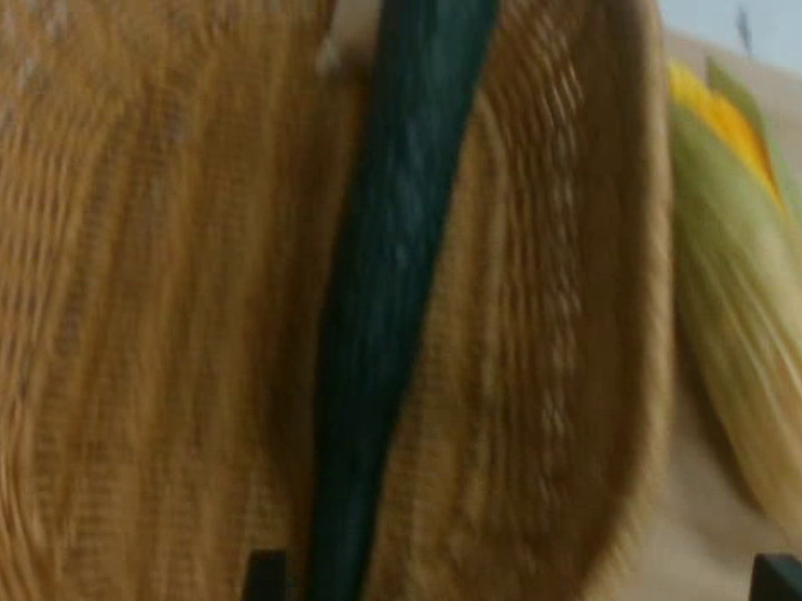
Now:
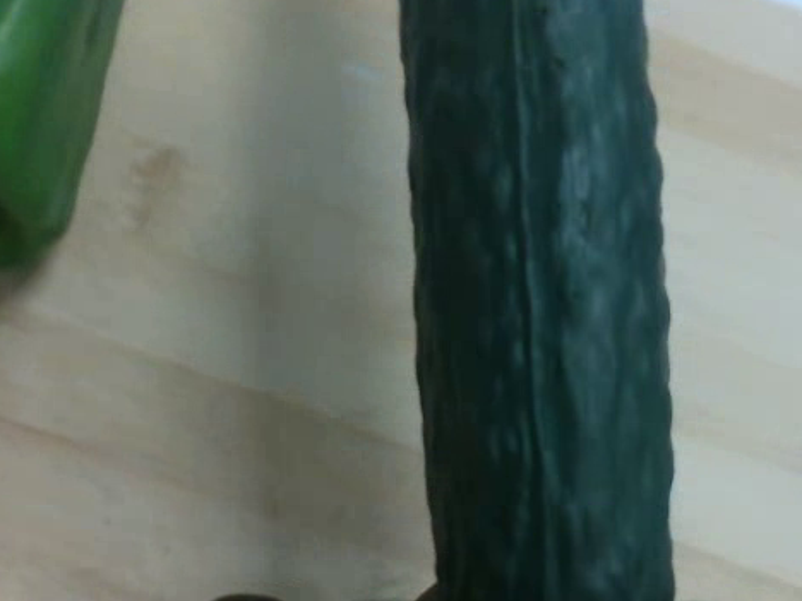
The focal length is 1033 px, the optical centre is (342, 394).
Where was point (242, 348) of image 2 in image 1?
out of view
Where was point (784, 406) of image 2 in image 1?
out of view
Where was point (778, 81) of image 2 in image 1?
out of view
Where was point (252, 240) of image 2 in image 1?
out of view
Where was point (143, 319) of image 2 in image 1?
out of view
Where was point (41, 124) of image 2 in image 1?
out of view
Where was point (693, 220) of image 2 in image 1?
out of view
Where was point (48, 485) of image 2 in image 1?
out of view
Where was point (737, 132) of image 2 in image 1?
out of view
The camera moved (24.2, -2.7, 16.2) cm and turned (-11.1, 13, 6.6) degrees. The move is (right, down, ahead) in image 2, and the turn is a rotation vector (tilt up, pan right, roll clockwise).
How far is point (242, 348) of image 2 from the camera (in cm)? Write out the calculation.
Same point in image 1: out of view, so can't triangulate
Depth ≈ 22.9 cm
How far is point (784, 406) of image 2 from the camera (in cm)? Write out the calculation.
Same point in image 1: out of view, so can't triangulate
Depth ≈ 23.9 cm
